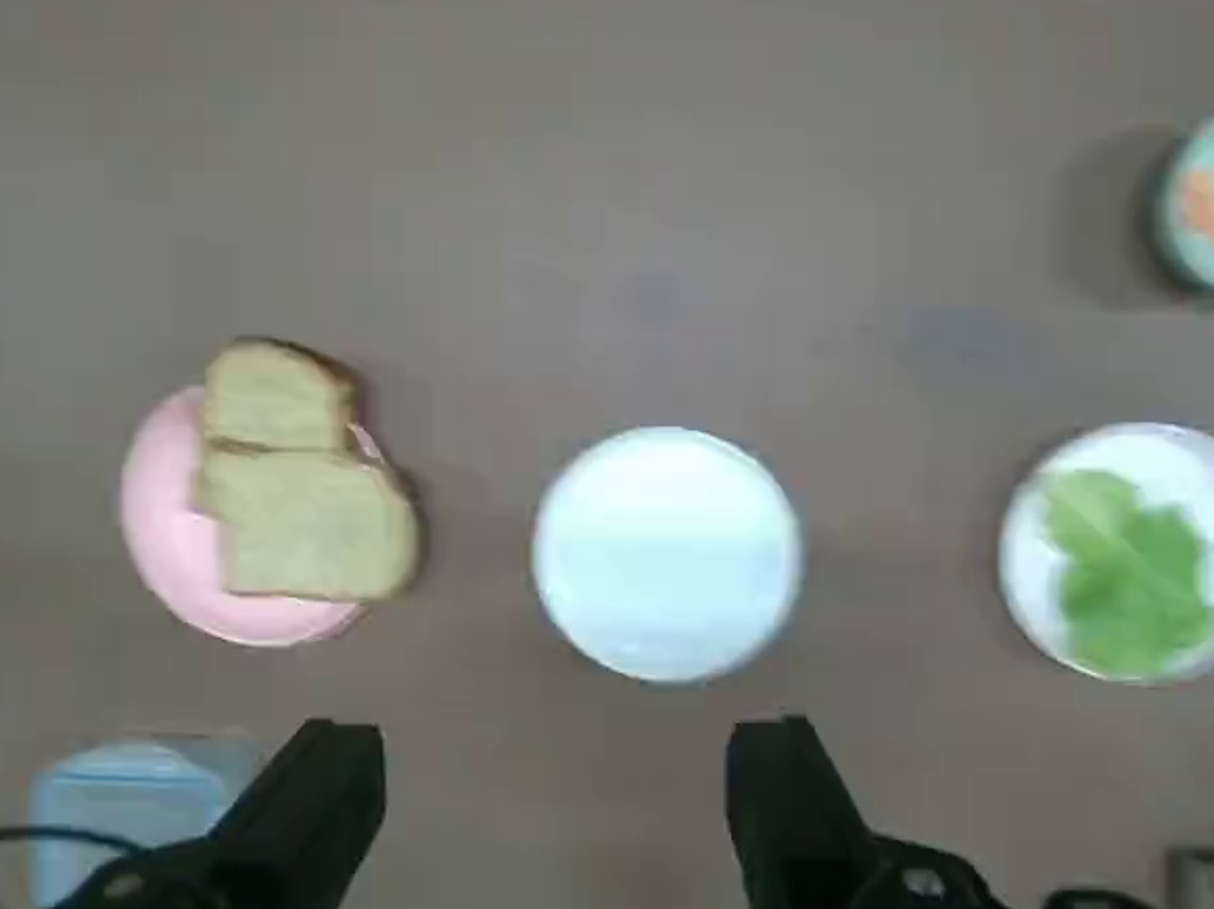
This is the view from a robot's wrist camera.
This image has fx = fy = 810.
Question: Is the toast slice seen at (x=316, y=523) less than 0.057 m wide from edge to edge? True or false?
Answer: false

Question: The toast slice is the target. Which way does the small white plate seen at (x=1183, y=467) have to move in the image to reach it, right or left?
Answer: left

